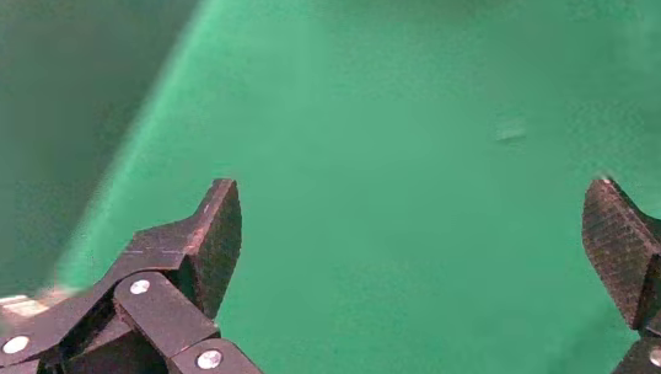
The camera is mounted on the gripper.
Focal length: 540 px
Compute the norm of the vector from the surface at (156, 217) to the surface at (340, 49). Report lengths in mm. 160 millimetres
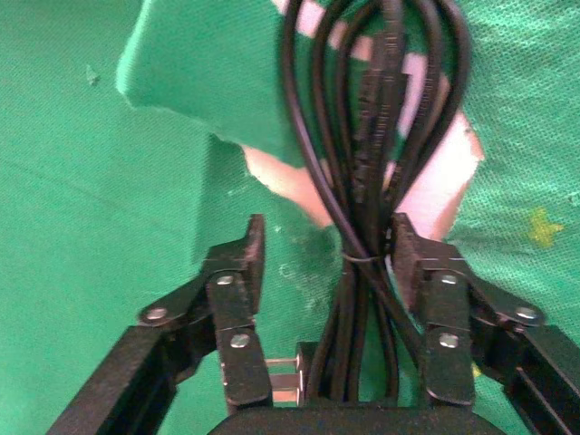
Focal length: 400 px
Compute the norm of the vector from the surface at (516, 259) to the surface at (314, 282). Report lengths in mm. 86 millimetres
